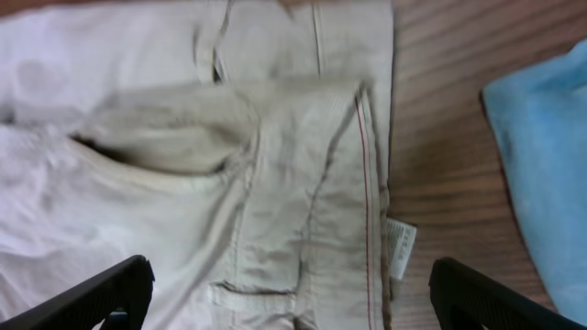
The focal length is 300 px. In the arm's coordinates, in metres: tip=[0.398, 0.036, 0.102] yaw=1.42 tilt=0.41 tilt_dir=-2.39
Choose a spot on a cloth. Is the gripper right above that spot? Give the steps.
Cloth: at (535, 99)
Spot straight below the gripper: (343, 190)
Offset right in the picture: about 0.096 m
Offset up in the picture: about 0.057 m
Picture right, in the arm's axes = (cos(yaw), sin(yaw)) = (cos(1.42), sin(1.42)) = (0.150, 0.989)
Picture up, in the arm's axes = (-sin(yaw), cos(yaw)) = (-0.989, 0.150)
Move = offset right * picture right + offset up * picture up = 0.096 * (0.150, 0.989) + 0.057 * (-0.989, 0.150) = (-0.042, 0.103) m
Goal = tip + move = (0.398, 0.036) + (-0.042, 0.103) = (0.356, 0.139) m
Length of the move = sqrt((-0.042)^2 + 0.103^2) = 0.111 m
Lined up (within 0.02 m)? 0.111 >= 0.02, so no
